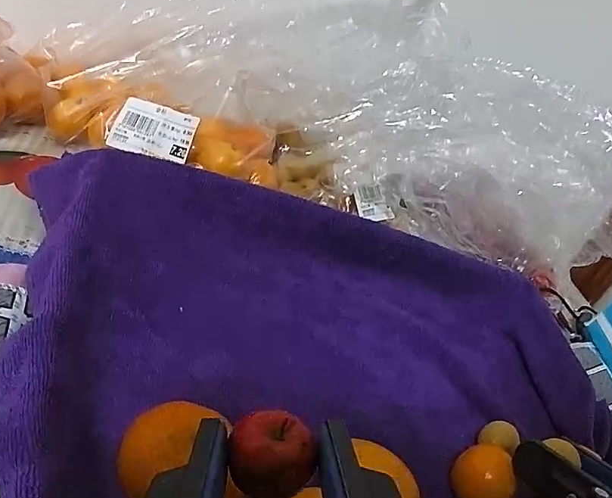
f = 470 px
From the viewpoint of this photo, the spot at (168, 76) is 0.285 m away.
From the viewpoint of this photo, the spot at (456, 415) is 0.233 m away.
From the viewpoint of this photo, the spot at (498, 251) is 0.365 m away.
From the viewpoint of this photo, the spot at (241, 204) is 0.250 m away.
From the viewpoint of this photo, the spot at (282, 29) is 0.302 m away.
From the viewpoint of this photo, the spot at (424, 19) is 0.371 m away.
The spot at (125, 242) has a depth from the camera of 0.197 m.
